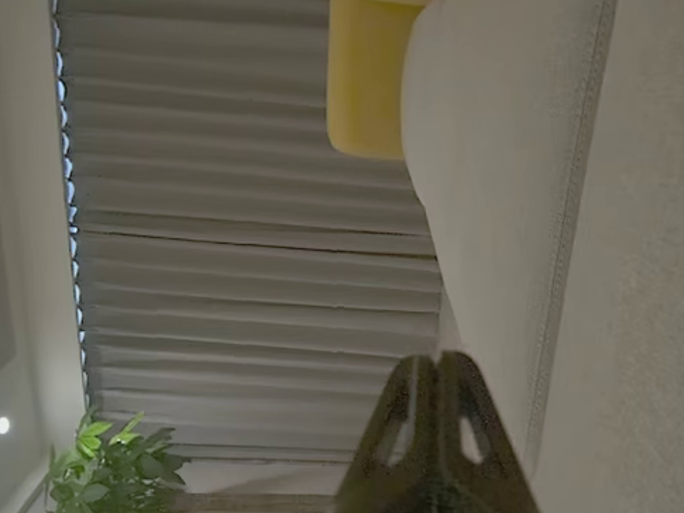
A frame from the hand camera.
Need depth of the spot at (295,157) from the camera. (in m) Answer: 3.743
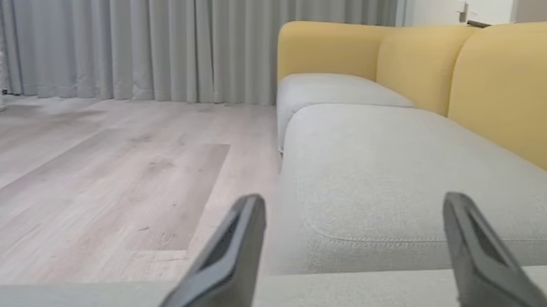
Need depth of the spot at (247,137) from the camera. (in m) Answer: 2.595
